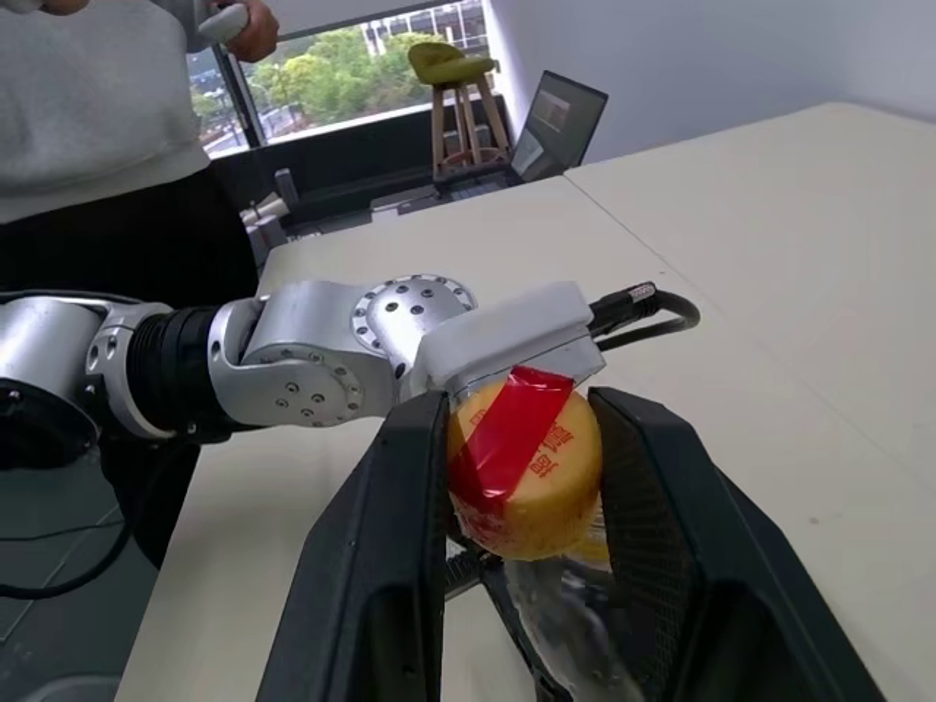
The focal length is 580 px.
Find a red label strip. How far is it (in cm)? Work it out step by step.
Position in the image: (486, 471)
Endpoints: (467, 501), (543, 371)
Size in the image = √((543 - 467)² + (501 - 371)²) = 151 px
True size ≈ 2.4 cm
Distance from the camera = focal length × true size / size in the image = 580 × 2.4 / 151 = 9.2 cm
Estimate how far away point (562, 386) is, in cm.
9.2
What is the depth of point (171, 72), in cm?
76.9
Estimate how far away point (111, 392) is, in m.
0.256
